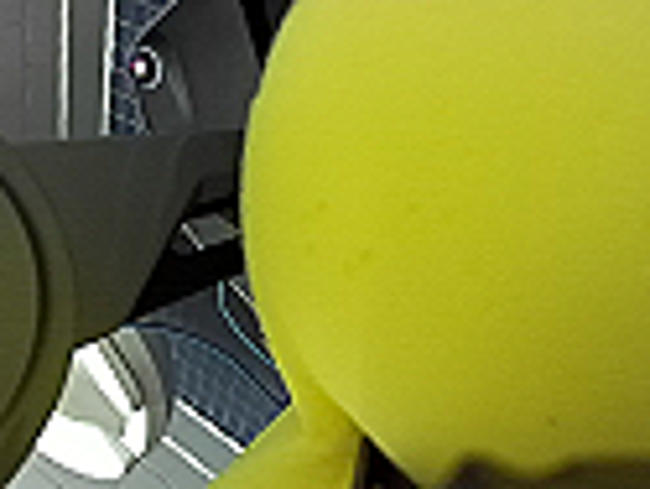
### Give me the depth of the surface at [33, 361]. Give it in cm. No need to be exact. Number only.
12

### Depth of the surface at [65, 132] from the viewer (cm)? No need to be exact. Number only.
113

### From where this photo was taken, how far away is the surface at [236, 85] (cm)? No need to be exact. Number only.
55

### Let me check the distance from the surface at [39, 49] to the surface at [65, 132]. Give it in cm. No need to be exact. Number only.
19

